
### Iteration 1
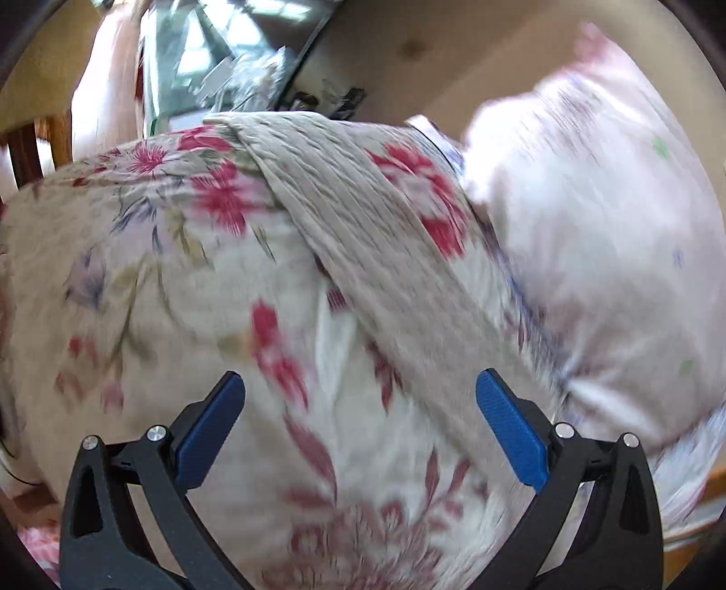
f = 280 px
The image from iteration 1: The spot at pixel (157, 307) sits 4.3 inches from the camera.
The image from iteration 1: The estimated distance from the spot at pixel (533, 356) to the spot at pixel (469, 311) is 5.2 inches.

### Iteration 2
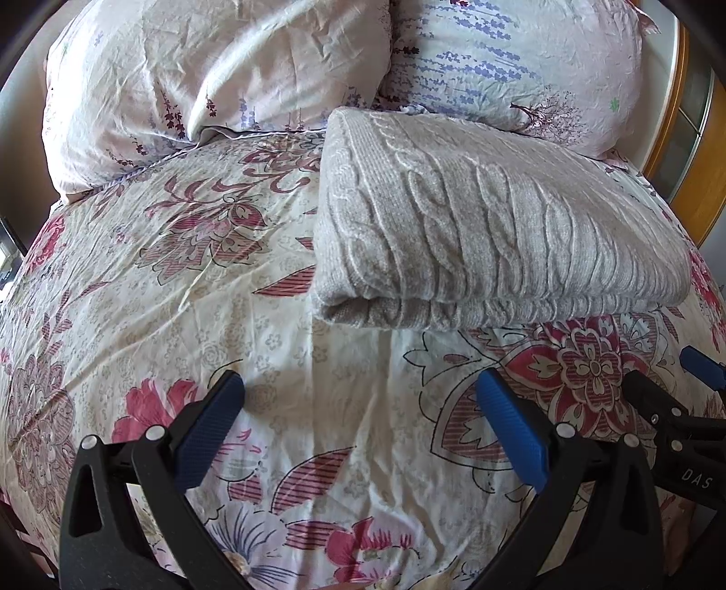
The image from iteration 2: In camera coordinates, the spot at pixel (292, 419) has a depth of 3.9 inches.
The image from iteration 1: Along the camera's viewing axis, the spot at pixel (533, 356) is 11.2 inches out.
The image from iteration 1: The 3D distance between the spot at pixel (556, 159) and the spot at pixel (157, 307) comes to 13.4 inches.
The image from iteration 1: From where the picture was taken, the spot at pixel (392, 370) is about 6.8 inches away.
